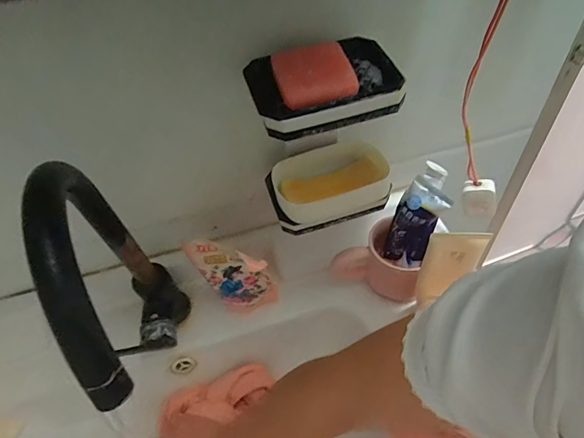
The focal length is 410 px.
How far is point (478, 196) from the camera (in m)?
0.502
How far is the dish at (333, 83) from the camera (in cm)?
36.9
